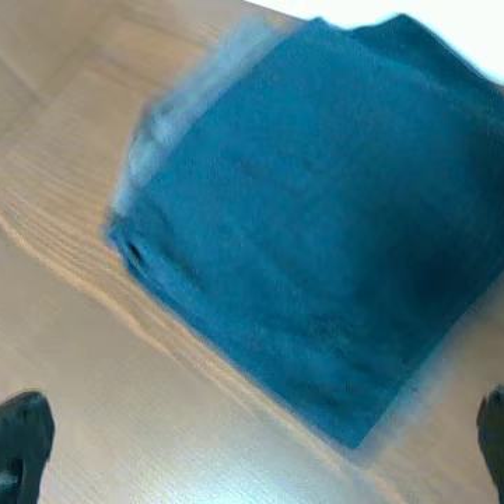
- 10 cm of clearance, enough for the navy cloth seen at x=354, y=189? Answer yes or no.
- no
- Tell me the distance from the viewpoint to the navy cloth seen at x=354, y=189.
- Its depth is about 34.0 cm.
